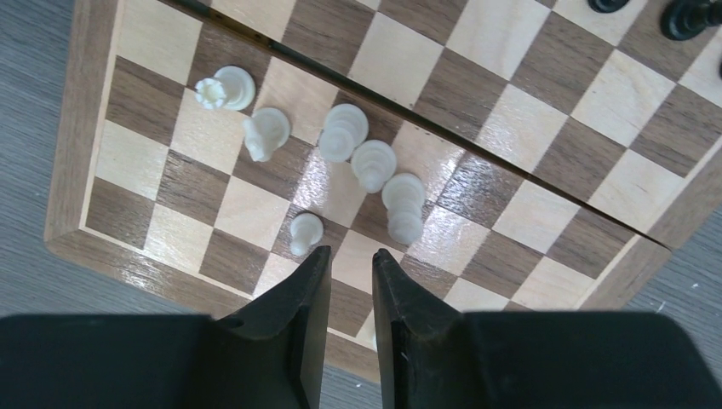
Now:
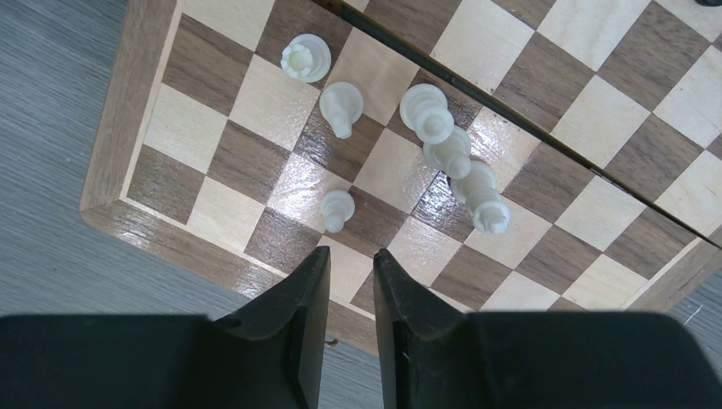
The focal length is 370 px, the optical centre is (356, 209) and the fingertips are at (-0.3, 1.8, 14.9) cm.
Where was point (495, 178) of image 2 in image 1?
[426, 189]
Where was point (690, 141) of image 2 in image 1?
[611, 140]
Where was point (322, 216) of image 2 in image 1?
[267, 234]
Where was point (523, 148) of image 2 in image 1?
[449, 158]
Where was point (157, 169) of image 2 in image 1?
[111, 198]
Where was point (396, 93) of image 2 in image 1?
[320, 114]
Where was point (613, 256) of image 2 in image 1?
[555, 257]
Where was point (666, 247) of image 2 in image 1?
[606, 246]
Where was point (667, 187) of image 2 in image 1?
[597, 187]
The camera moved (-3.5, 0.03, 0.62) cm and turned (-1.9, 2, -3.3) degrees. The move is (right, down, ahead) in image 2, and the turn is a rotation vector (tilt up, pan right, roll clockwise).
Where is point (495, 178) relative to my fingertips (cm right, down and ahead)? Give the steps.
In image 1: (426, 189)
Lens distortion: small
With the camera's turn undone = (426, 189) rotated by (1.9, -2, 3.3) degrees = (414, 181)
Shift in x = 414 - 495 = -81 px
Pixels from centre = 414 - 356 = 58 px
Depth = (focal length × move right - pixels from centre × move ahead) / shift = (370 × (-3.5) - 58 × 0.62) / (-81) = (-1295 - 35.96) / (-81) = -1330.96 / (-81) = 16.4 cm
Right of the camera = (x - centre x) × depth / focal length = (495 - 356) × 16.4 / 370 = 6.2 cm
Down from the camera = (y - centre y) × depth / focal length = (178 - 209) × 16.4 / 370 = -1.4 cm
From the fingertips = (right, down, depth) - fingertips = (6.2, -1.4, 16.4) - (-0.3, 1.8, 14.9) = (6.5, -3.2, 1.5) cm
If I closed now, would that point be between the fingertips? no
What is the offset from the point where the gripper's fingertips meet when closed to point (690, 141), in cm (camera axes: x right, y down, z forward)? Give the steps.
In image 1: (611, 140)
Lens distortion: small
With the camera's turn undone = (611, 140) rotated by (1.9, -2, 3.3) degrees = (598, 143)
Shift in x = 598 - 690 = -92 px
Pixels from centre = 598 - 356 = 242 px
Depth = (focal length × move right - pixels from centre × move ahead) / shift = (370 × (-3.5) - 242 × 0.62) / (-92) = (-1295 - 150.04) / (-92) = -1445.04 / (-92) = 15.7 cm
Right of the camera ≈ 14.4 cm
Down from the camera ≈ -3.0 cm
From the fingertips = (right, down, depth) - fingertips = (14.4, -3.0, 15.7) - (-0.3, 1.8, 14.9) = (14.7, -4.8, 0.8) cm
If I closed now, would that point be between the fingertips? no
